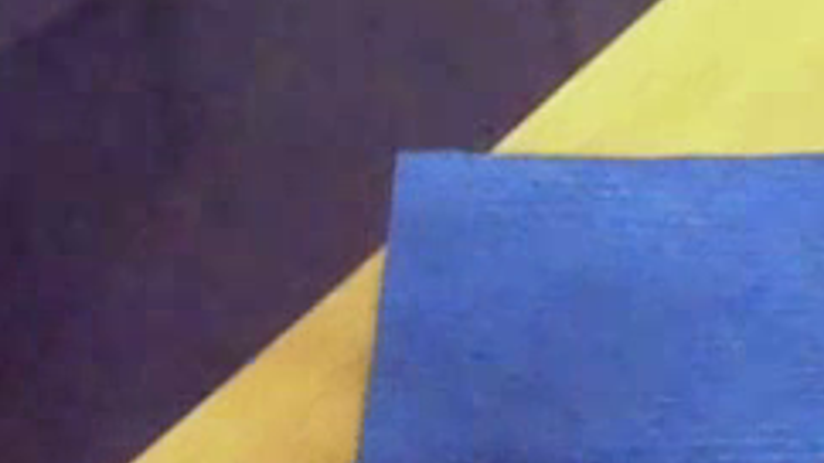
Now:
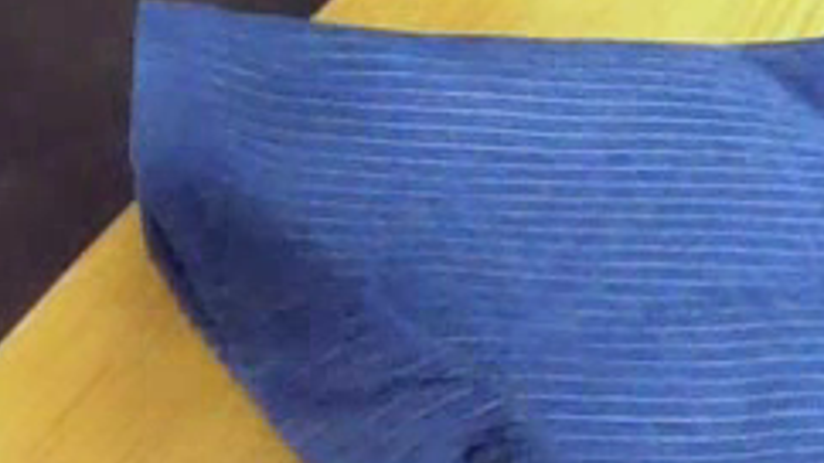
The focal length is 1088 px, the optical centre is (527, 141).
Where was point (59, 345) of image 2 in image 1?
[307, 367]
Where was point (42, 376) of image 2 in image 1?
[290, 391]
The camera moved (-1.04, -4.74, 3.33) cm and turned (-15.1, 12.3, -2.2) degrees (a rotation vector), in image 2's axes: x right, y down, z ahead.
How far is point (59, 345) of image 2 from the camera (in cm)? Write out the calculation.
Same point in image 1: (307, 367)
Lens distortion: too large to triangulate
Depth by eye ≈ 17.8 cm
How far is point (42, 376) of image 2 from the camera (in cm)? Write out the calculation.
Same point in image 1: (290, 391)
Lens distortion: too large to triangulate
Depth by eye ≈ 17.4 cm
